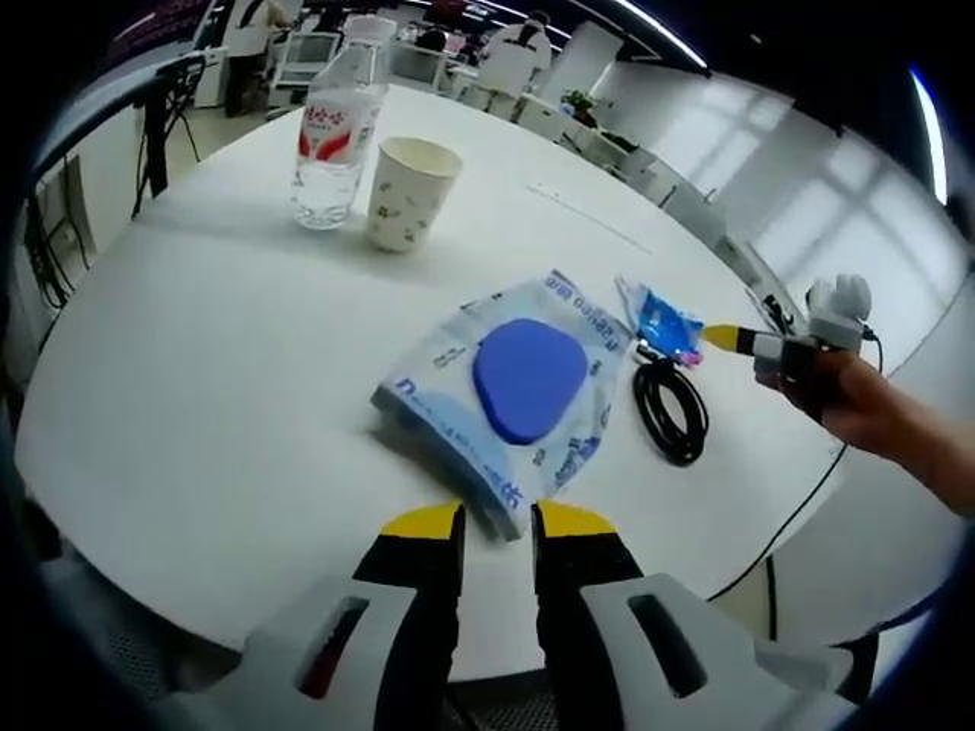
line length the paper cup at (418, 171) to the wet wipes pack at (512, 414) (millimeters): 170
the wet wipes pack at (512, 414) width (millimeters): 133
